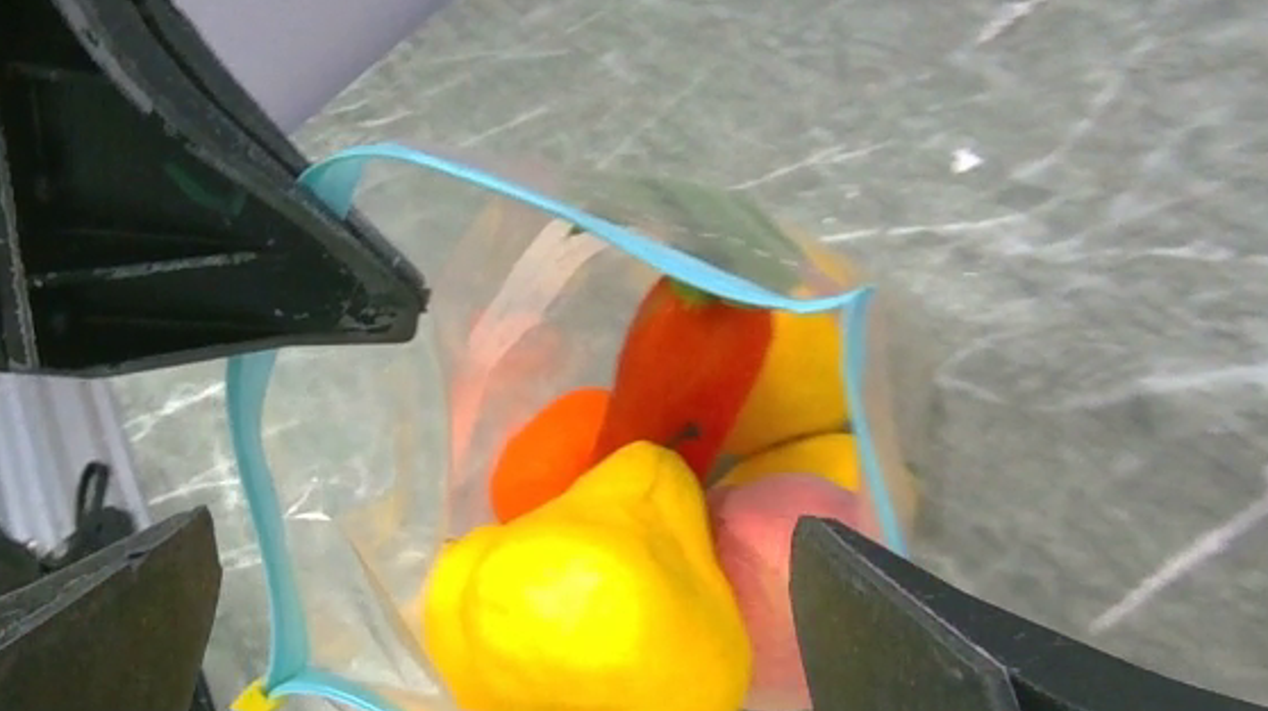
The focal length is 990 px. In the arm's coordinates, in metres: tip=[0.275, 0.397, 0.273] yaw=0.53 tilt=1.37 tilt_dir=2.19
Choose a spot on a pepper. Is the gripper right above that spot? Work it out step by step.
Pepper: at (696, 337)
Spot straight below the gripper: (703, 676)
Offset right in the image: about -0.001 m
Offset up in the image: about 0.107 m
Image right, in the arm's axes = (cos(yaw), sin(yaw)) = (cos(0.53), sin(0.53)) = (0.863, 0.506)
Image up, in the arm's axes = (-sin(yaw), cos(yaw)) = (-0.506, 0.863)
Move = offset right * image right + offset up * image up = -0.001 * (0.863, 0.506) + 0.107 * (-0.506, 0.863) = (-0.055, 0.092) m
New position = tip + move = (0.275, 0.397) + (-0.055, 0.092) = (0.220, 0.489) m
Length of the move = sqrt((-0.055)^2 + 0.092^2) = 0.107 m
Lined up (within 0.02 m)? 0.107 >= 0.02, so no
